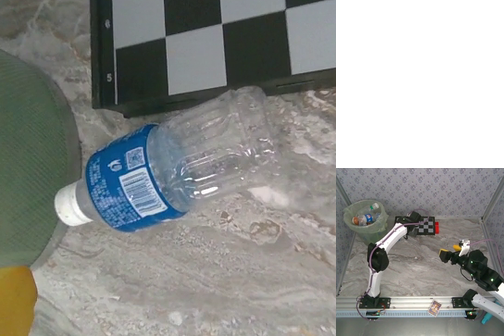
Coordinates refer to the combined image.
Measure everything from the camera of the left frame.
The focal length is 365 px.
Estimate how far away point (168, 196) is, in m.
0.214
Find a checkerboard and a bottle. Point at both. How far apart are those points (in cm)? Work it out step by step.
Checkerboard: pixel (280, 2), depth ≈ 21.6 cm
Bottle: pixel (179, 169), depth ≈ 20.9 cm
Gap in the image plane ≈ 11.6 cm
Depth gap = 21.6 − 20.9 = 0.7 cm
Total distance = √(gap in the image plane² + depth gap²) = √(11.6² + 0.7²) = 11.6 cm
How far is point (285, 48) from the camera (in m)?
0.212
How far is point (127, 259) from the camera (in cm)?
28.4
